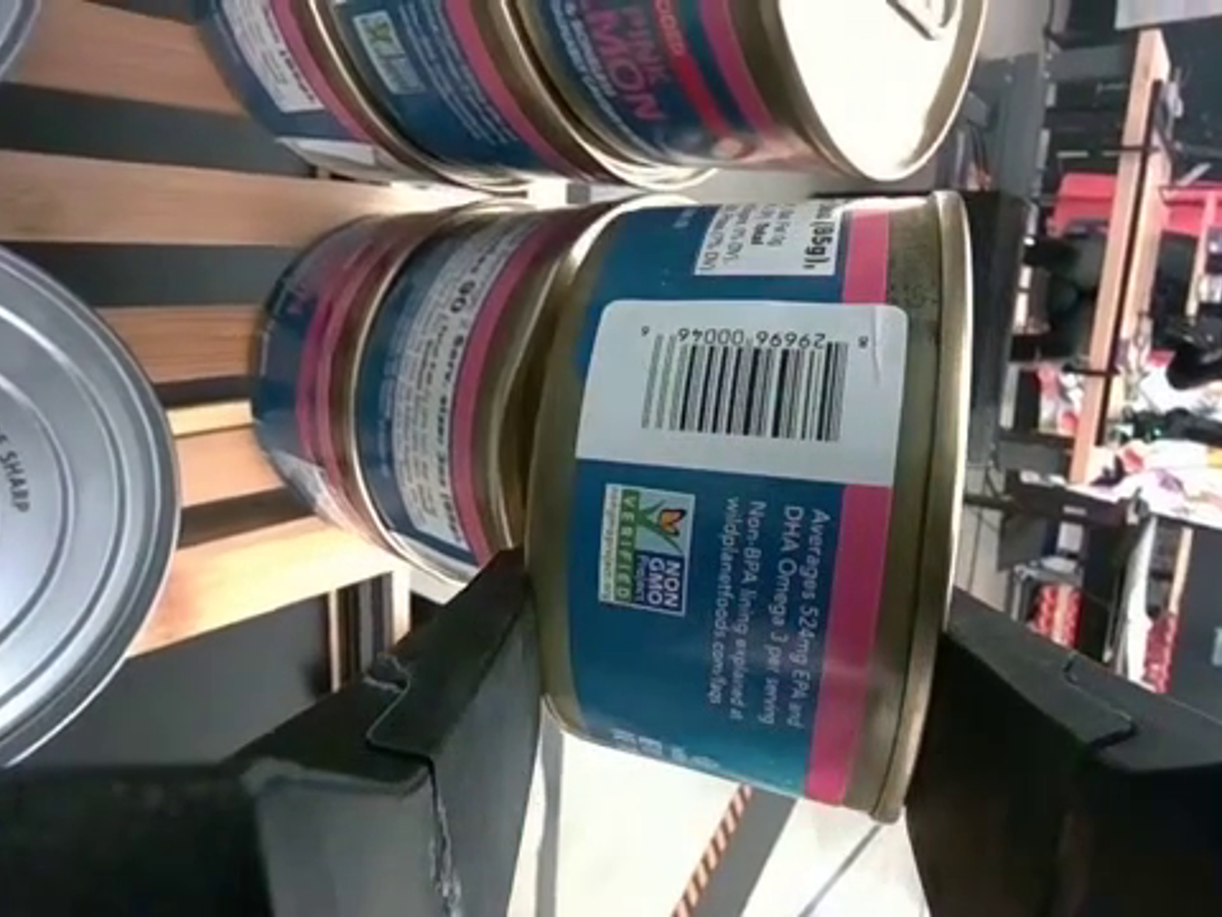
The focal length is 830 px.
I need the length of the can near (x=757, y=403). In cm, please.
6.8
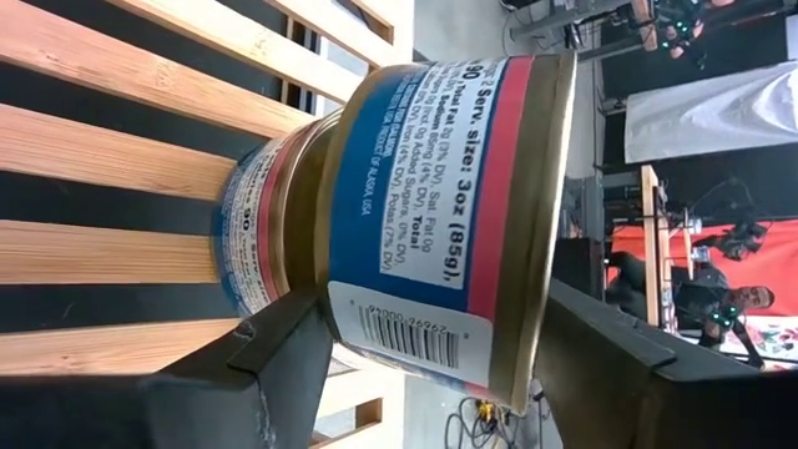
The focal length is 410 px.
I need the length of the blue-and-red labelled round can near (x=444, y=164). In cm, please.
6.8
